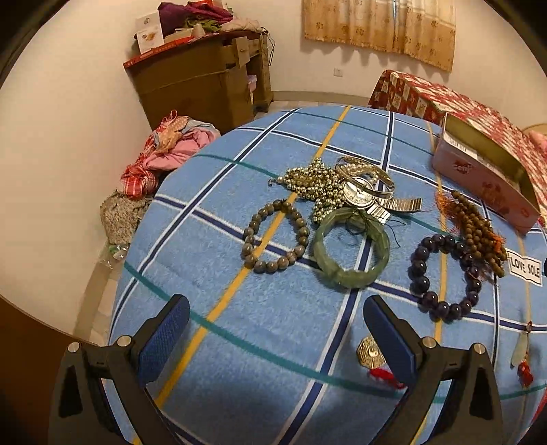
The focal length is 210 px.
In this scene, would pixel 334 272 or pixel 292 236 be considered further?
pixel 292 236

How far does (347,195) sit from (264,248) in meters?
0.090

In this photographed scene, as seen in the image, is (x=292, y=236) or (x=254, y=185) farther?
(x=254, y=185)

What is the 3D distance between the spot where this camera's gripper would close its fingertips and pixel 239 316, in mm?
30

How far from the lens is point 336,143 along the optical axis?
241 millimetres

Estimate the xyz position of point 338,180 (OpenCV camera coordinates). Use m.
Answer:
(0.061, -0.054, 0.193)

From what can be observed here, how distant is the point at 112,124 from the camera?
725 mm

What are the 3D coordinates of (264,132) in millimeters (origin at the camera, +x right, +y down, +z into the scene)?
(-16, -140, 259)

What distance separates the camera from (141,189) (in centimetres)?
82.8

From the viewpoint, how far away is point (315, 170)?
197mm

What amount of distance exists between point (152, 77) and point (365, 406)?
136.6 cm

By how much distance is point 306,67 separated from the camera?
1.527m

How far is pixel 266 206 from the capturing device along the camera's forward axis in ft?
0.603

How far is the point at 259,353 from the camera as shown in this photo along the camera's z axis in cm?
11.4

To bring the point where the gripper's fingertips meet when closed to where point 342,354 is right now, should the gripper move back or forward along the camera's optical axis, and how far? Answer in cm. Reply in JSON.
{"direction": "back", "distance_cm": 1.8}

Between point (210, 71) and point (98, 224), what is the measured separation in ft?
3.034

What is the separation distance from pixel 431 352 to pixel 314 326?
8.1 cm

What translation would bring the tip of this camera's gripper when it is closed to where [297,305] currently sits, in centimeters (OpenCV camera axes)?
(1.5, 1.1, 0.5)

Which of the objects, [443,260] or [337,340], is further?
[443,260]

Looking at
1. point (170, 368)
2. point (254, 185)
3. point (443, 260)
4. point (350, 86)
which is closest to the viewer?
point (170, 368)

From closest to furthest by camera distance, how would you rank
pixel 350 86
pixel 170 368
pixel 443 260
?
1. pixel 170 368
2. pixel 443 260
3. pixel 350 86

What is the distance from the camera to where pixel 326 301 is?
0.136 meters

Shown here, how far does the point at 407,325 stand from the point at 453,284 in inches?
4.37

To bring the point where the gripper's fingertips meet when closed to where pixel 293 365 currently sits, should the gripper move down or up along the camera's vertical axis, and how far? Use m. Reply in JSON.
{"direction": "down", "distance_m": 0.042}

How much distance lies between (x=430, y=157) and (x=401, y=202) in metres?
0.140

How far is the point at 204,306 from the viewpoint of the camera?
13.4 centimetres

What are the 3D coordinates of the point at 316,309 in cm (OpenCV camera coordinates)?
(2.7, 4.9, 13.3)
